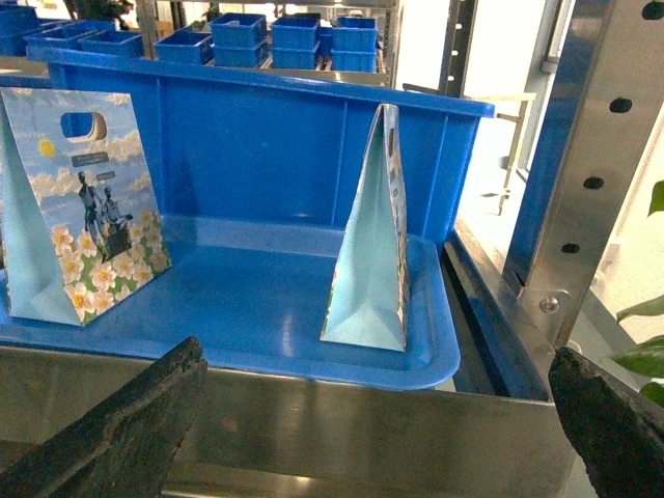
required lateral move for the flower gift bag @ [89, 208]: left
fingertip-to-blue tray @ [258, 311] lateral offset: 7.4 cm left
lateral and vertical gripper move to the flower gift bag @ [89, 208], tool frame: 19.5 cm left and 5.1 cm down
